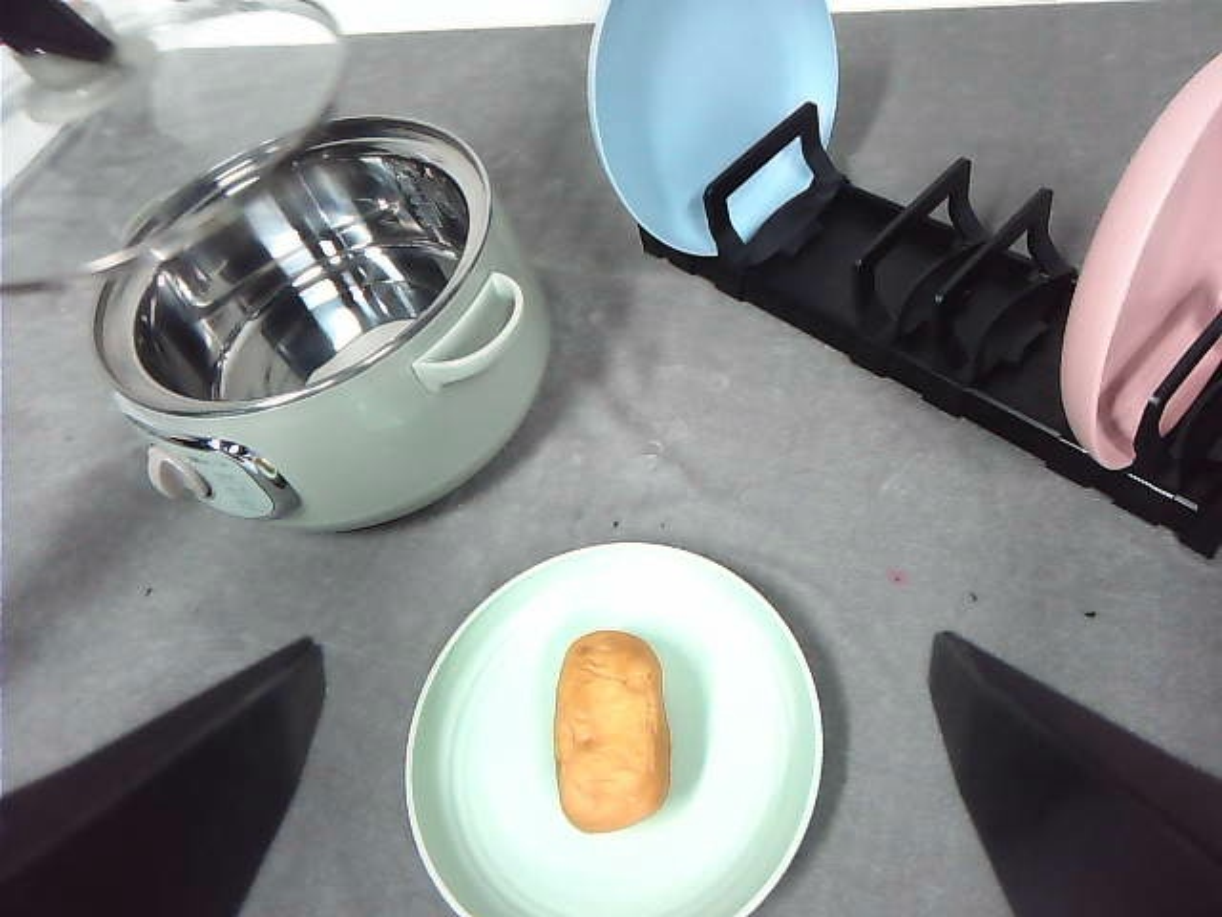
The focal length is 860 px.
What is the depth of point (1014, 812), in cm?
9.9
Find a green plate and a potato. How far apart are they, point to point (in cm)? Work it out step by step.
Green plate: at (745, 713), depth ≈ 41.7 cm
Potato: at (611, 730), depth ≈ 38.0 cm
Gap in the image plane ≈ 6.4 cm
Depth gap = 41.7 - 38.0 = 3.7 cm
Total distance = √(gap in the image plane² + depth gap²) = √(6.4² + 3.7²) = 7.4 cm
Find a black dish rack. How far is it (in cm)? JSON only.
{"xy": [917, 287], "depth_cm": 52.6}
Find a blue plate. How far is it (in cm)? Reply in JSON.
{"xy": [707, 115], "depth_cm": 56.9}
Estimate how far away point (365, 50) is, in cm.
88.5
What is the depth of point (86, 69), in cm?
43.6
